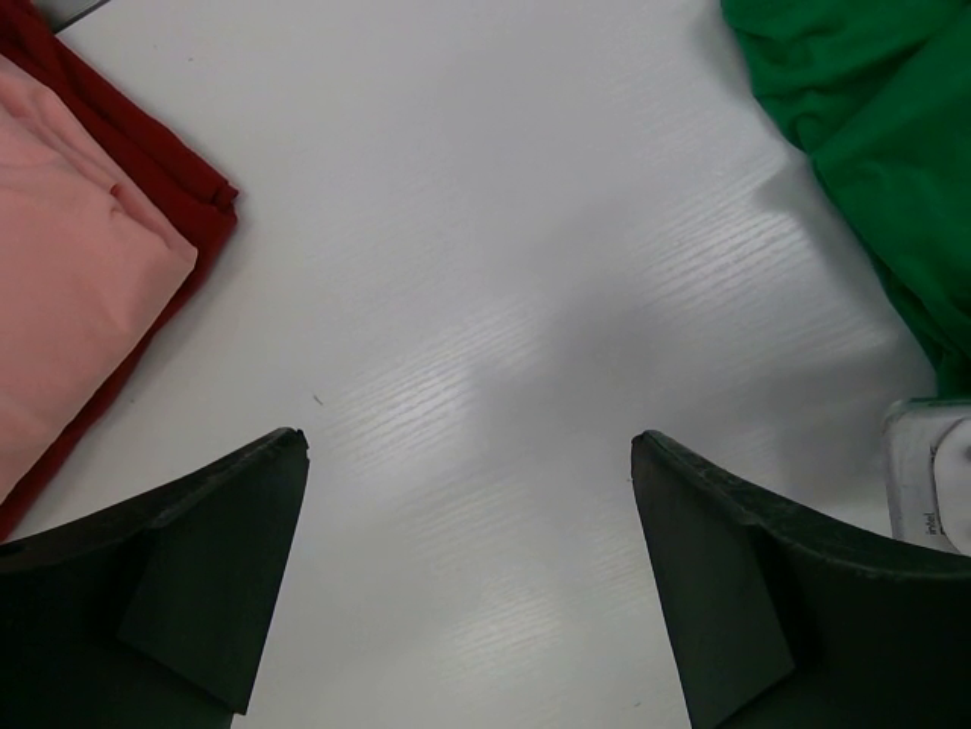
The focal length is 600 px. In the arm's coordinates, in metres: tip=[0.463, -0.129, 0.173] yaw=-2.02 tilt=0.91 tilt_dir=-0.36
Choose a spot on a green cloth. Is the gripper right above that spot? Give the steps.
Green cloth: pixel (861, 82)
Going straight down, the gripper lands at: (515, 408)
Gap right in the image: about 0.157 m
Gap up in the image: about 0.146 m
Image right, in the arm's axes = (cos(yaw), sin(yaw)) = (cos(-2.02), sin(-2.02)) = (-0.434, -0.901)
Image up, in the arm's axes = (-sin(yaw), cos(yaw)) = (0.901, -0.434)
Move = gap right * image right + gap up * image up = 0.157 * (-0.434, -0.901) + 0.146 * (0.901, -0.434) = (0.063, -0.205) m
Goal = tip + move = (0.463, -0.129) + (0.063, -0.205) = (0.526, -0.334) m
Distance to move = sqrt(0.063^2 + (-0.205)^2) = 0.214 m
Lined up (within 0.02 m)? 0.214 >= 0.02, so no
